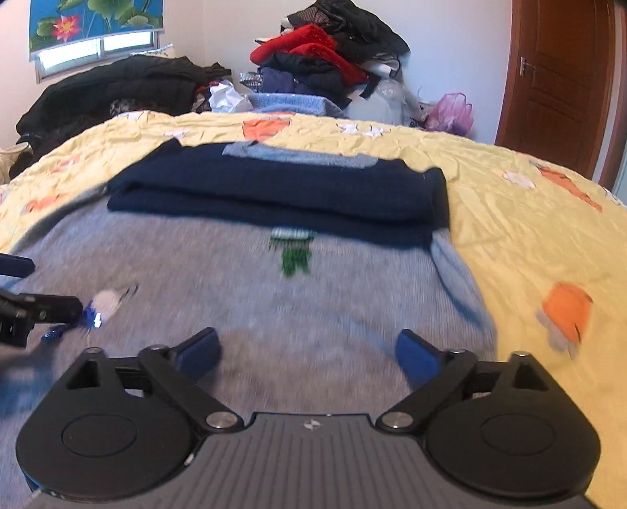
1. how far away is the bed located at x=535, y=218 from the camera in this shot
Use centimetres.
28.1 centimetres
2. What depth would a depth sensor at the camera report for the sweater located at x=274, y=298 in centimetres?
17.3 centimetres
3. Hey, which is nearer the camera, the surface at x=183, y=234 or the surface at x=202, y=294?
the surface at x=202, y=294
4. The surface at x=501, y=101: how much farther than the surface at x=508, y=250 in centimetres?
143.2 centimetres
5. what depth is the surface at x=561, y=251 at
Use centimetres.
22.7 centimetres
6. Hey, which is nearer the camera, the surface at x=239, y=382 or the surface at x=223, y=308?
the surface at x=239, y=382
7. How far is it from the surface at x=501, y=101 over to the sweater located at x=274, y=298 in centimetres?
234.5 centimetres
